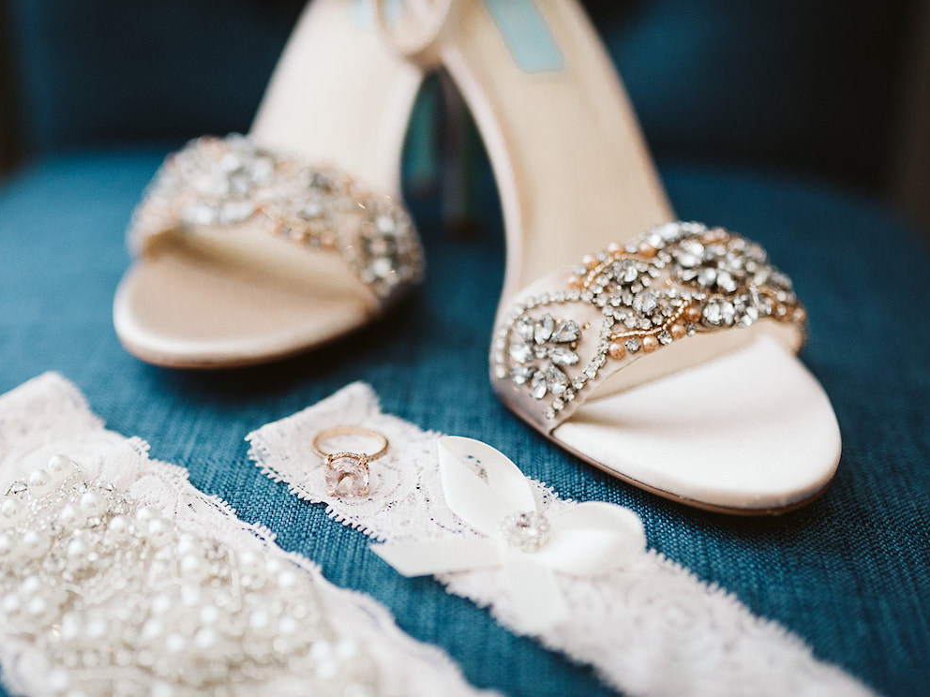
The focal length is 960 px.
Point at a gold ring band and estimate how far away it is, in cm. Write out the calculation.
Location: (350, 433)
Edge pixels: (311, 439), (388, 442)
Size in pixels = sqrt((388 - 311)**2 + (442 - 439)**2) = 77 px
Real size ~ 2.0 cm
Distance from the camera = focal length * real size / size in pixels = 960 * 2.0 / 77 = 24.9 cm
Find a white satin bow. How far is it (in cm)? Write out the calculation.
Location: (517, 535)
Edge pixels: (373, 544), (641, 551)
Size in pixels = sqrt((641 - 373)**2 + (551 - 544)**2) = 268 px
Real size ~ 5.9 cm
Distance from the camera = focal length * real size / size in pixels = 960 * 5.9 / 268 = 21.1 cm
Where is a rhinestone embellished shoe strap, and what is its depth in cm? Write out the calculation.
Location: (634, 314)
Edge pixels: (491, 365), (771, 264)
Size in pixels = sqrt((771 - 491)**2 + (365 - 264)**2) = 298 px
Real size ~ 7.8 cm
Distance from the camera = focal length * real size / size in pixels = 960 * 7.8 / 298 = 25.1 cm
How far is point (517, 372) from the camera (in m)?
0.25
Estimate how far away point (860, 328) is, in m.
0.32
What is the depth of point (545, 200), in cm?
31.5
